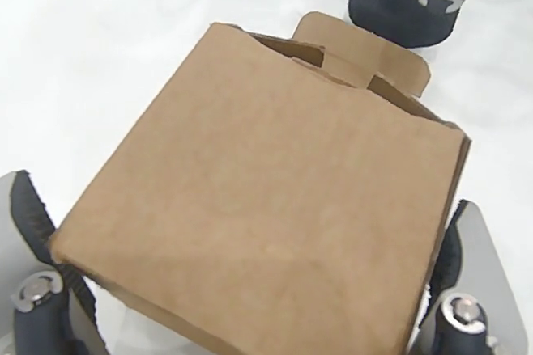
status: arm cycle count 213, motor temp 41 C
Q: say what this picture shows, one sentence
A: A plain brown cardboard box with its end flap open sits between two gripper fingers over a white surface.
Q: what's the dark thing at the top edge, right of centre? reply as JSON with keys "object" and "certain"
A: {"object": "dark rounded item with light grey markings, cut off by the top edge", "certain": false}
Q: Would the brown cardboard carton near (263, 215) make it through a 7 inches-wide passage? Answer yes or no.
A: Yes
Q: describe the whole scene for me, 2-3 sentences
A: The view looks down on a white surface, with a tilted, unprinted cardboard box filling most of the middle. Grey and black gripper fingers come in at the lower left and lower right, on either side of it. Part of a dark object shows at the top edge.
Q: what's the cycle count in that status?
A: 213 cycles
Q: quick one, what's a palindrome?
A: It's a word or phrase that reads the same forwards and backwards, like "level".
